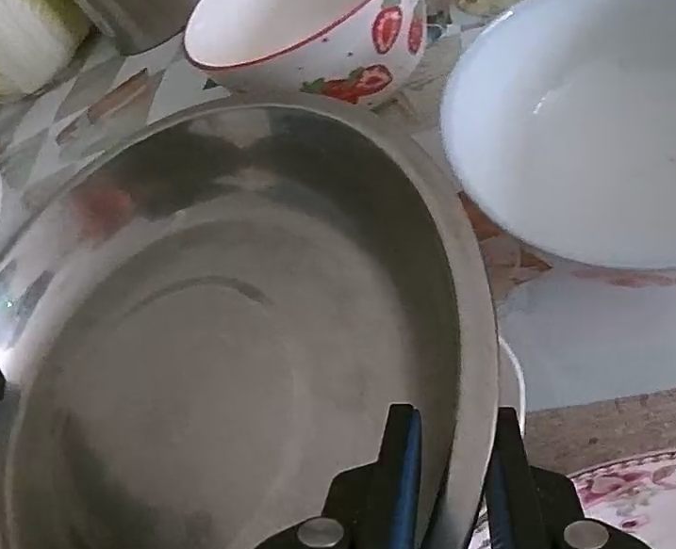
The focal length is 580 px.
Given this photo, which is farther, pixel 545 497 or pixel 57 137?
pixel 57 137

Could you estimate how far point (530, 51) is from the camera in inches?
6.90

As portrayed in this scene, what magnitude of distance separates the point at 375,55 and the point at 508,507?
18.6 cm

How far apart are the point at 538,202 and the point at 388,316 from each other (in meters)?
0.057

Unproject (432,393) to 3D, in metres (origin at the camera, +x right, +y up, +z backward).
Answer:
(0.023, -0.030, -0.142)

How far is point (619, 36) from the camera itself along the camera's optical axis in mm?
169

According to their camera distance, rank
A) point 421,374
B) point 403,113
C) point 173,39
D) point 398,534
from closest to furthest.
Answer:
1. point 398,534
2. point 421,374
3. point 403,113
4. point 173,39

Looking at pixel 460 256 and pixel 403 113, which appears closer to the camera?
pixel 460 256

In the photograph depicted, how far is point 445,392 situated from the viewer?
0.447 ft

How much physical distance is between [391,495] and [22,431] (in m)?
0.193

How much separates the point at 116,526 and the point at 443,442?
12.2cm

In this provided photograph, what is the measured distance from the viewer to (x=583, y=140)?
0.565 feet

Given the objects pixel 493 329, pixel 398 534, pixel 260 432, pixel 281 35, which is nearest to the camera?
pixel 398 534

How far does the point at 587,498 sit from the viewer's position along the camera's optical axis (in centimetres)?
12.6

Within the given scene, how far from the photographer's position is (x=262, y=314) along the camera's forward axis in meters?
0.188

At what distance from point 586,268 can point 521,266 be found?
0.065 metres

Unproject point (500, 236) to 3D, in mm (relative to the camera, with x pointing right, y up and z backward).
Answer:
(57, 13, -200)

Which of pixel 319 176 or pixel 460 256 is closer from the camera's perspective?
pixel 460 256

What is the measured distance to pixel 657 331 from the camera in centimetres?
15.9

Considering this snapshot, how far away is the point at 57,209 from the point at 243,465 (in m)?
0.143

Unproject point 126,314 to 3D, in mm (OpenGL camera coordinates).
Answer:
(-85, -16, -220)

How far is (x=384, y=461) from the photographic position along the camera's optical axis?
9.9cm

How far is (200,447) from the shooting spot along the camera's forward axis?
17.6 cm
